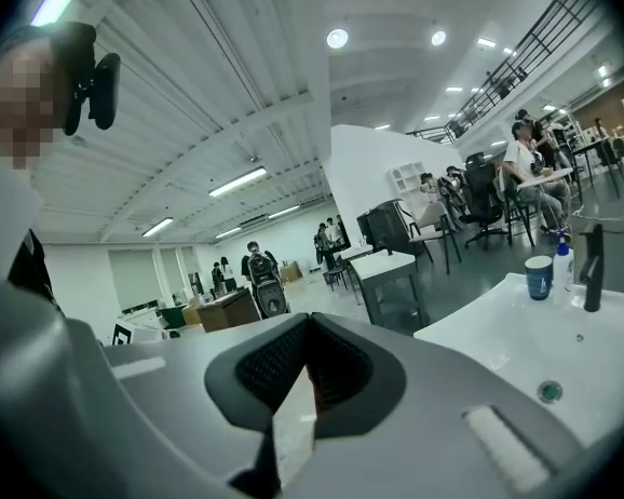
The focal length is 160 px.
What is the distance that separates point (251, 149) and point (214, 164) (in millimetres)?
692

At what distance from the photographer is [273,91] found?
4.545ft

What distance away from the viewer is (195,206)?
3476 millimetres

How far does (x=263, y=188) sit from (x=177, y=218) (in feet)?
8.458

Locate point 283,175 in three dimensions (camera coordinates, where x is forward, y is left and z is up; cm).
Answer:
(353.9, 67.2, 171.8)

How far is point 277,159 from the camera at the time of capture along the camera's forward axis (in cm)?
291.3

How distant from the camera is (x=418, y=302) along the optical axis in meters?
1.055

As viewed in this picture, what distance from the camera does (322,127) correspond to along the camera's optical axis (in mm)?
2077

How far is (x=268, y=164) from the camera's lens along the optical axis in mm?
2993

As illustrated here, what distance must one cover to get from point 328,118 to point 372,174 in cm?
219.5

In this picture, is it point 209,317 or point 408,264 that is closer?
point 408,264

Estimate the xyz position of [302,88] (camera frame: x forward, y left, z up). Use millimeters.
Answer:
(1455, 113, 1965)

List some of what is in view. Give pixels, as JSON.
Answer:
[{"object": "sink", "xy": [506, 336]}]

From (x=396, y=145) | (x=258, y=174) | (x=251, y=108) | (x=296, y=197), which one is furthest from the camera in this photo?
(x=296, y=197)

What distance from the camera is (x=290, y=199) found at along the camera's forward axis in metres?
4.779

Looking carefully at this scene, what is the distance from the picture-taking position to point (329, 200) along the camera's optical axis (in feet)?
16.177

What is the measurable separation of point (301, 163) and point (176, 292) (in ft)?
18.668

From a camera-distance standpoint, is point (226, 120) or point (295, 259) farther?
point (295, 259)
